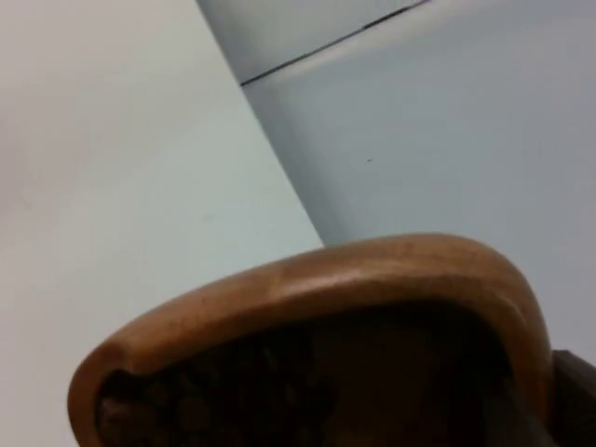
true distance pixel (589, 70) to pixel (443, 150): 0.128 metres
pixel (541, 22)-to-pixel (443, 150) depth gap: 0.089 metres
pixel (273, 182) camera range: 0.554 metres
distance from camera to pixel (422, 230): 0.563 metres
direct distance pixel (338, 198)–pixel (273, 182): 0.081 metres
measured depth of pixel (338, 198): 0.598 metres
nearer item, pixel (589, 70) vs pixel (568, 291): pixel (589, 70)
